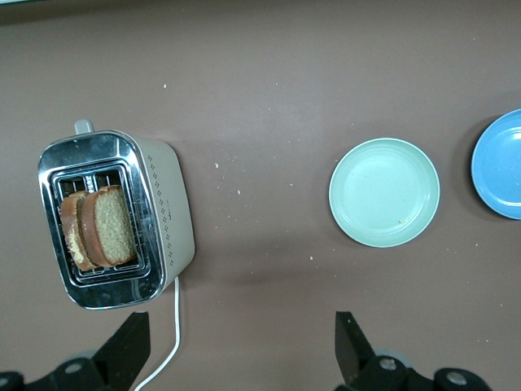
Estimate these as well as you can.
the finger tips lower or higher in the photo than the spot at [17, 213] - lower
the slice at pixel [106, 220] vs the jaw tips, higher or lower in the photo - higher
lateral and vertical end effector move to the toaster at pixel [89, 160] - left by 226 millimetres; up by 91 millimetres
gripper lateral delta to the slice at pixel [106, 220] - left by 196 millimetres
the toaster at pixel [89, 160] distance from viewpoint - 427 millimetres
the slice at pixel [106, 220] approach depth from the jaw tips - 249 millimetres
